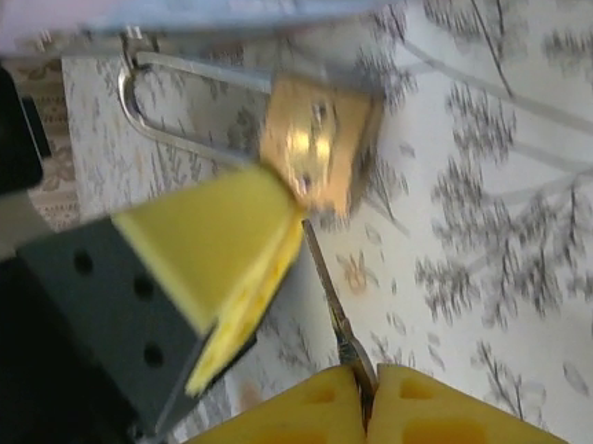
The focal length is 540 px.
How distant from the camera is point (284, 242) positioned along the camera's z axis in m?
0.14

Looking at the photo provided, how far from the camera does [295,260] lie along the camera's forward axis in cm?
18.2

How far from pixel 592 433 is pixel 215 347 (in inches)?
3.48

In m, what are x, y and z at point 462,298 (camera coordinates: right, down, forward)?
(0.036, 0.017, 0.114)

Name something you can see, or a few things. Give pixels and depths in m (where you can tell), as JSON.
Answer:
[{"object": "padlock", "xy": [314, 143], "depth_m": 0.126}, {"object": "key", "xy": [336, 309]}]

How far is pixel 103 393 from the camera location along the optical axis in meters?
0.15

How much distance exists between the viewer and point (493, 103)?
0.317 feet

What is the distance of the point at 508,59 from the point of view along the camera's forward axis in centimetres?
9.2

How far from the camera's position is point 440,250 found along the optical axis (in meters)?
0.12

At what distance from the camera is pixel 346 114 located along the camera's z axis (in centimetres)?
12.0

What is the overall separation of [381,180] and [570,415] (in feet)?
0.22

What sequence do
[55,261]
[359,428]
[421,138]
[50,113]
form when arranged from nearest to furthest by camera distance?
[359,428]
[421,138]
[55,261]
[50,113]

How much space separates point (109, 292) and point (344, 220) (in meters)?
0.06

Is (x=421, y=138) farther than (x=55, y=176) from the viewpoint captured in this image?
No

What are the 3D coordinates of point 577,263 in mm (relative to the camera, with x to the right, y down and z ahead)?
(48, 7, 87)

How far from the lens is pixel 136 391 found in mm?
140

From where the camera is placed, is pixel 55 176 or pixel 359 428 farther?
pixel 55 176

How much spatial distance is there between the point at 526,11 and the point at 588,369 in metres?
0.06
